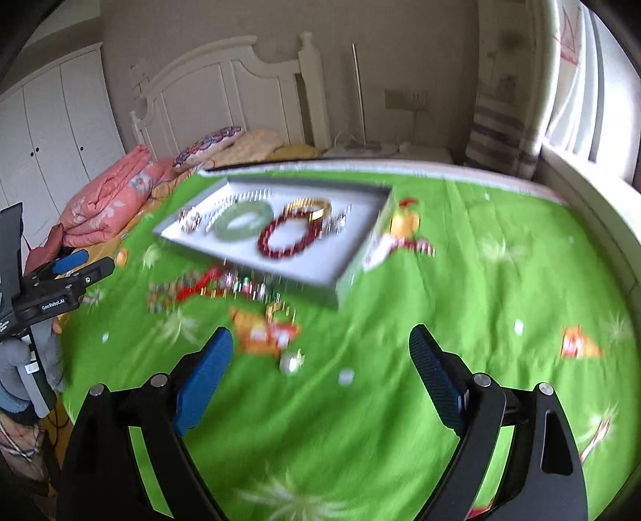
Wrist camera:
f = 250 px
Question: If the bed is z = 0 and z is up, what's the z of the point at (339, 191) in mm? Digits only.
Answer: 15

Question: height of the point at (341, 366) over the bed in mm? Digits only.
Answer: 0

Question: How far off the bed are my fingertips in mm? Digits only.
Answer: 48

